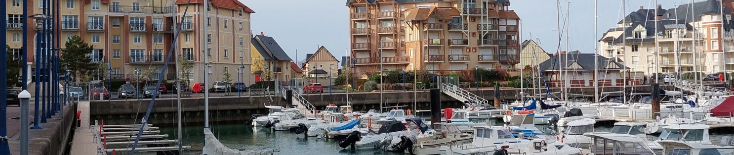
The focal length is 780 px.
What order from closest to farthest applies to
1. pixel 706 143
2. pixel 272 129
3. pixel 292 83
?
pixel 706 143 < pixel 272 129 < pixel 292 83

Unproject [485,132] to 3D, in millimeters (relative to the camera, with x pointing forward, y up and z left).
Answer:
(30982, -2208, -4722)

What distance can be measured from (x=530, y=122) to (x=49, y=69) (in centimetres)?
2543

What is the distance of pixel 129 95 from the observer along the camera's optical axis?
220ft

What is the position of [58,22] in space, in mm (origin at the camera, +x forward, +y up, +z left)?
(42731, 2982, 16597)

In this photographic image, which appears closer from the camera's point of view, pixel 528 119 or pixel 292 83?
pixel 528 119

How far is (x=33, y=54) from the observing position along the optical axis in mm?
75401

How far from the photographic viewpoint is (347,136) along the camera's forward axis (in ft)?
135

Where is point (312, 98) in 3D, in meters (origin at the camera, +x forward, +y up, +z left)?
(67.88, -1.80, 4.72)

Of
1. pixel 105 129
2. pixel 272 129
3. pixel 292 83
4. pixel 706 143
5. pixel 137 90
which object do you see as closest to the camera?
pixel 706 143

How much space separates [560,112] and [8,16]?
54880 millimetres

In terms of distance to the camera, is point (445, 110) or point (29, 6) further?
point (29, 6)

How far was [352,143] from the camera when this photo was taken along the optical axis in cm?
3841

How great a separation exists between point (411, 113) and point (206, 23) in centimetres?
3988

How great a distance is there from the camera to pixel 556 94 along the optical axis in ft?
257

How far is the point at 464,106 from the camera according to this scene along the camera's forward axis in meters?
70.2

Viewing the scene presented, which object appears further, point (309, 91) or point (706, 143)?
point (309, 91)

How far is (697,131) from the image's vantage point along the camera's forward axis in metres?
29.1

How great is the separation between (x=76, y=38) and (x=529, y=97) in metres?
42.1

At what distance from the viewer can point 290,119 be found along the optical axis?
52.4 m

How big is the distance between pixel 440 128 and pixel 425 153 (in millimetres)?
2003

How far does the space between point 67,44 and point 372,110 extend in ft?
104

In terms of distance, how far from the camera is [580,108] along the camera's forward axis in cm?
5537
